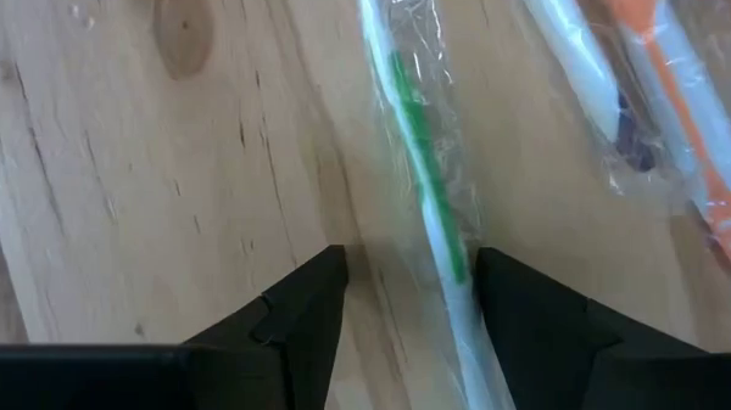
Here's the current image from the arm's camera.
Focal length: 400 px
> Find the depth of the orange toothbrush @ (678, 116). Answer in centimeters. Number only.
10.2
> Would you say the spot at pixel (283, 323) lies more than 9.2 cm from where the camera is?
No.
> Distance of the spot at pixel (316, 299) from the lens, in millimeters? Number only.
77
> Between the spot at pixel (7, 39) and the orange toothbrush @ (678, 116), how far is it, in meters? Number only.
0.180
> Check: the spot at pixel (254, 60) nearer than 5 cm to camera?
No.
